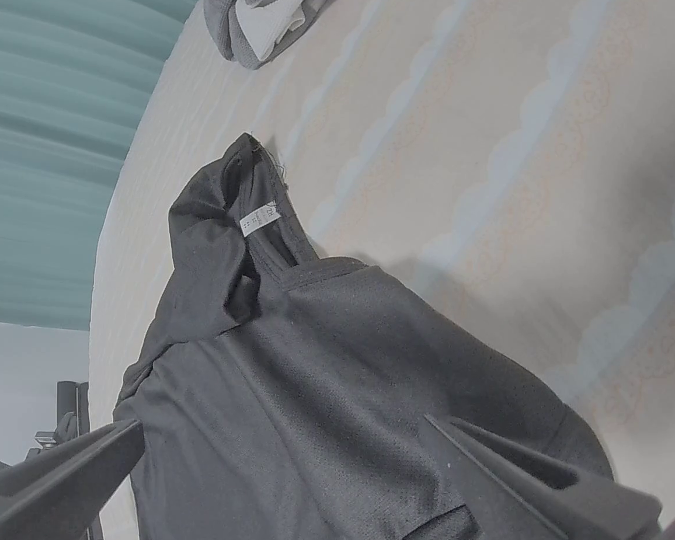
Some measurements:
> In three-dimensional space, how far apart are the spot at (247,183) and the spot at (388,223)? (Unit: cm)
about 14 centimeters
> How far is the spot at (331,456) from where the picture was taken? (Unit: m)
about 0.13 meters
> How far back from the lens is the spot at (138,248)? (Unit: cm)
about 52 centimeters
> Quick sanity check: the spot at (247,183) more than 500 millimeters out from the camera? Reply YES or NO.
NO
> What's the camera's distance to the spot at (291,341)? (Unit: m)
about 0.17 meters
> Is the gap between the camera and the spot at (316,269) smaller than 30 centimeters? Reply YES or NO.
YES
